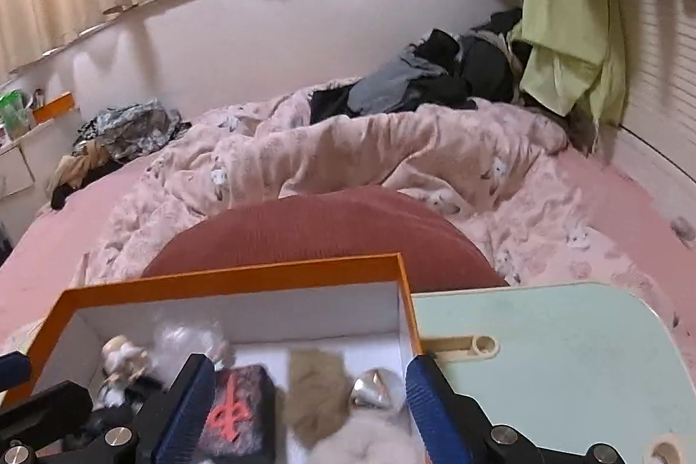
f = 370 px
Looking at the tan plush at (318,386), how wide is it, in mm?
32

